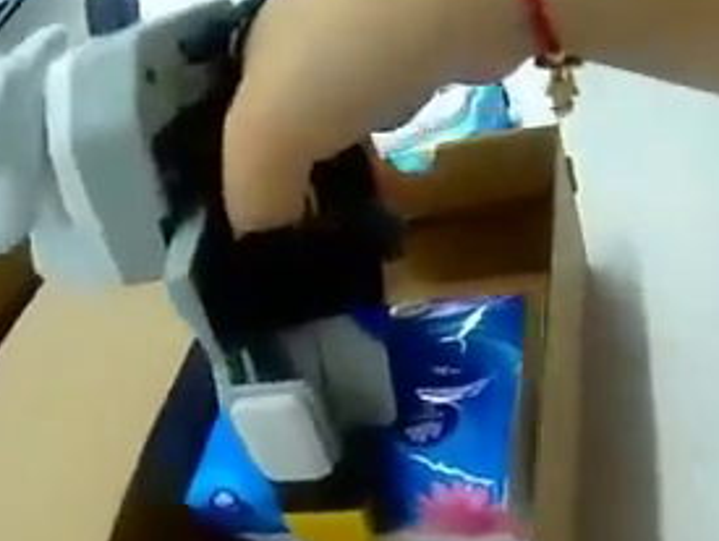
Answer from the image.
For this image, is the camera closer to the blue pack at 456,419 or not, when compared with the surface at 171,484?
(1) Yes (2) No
1
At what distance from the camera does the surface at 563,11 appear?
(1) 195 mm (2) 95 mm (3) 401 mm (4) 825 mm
2
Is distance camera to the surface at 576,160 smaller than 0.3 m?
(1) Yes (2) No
2
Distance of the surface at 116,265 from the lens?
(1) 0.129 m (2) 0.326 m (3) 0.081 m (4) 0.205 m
1
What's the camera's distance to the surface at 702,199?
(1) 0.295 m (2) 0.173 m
1
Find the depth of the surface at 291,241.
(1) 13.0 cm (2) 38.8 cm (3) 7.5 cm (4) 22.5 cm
1
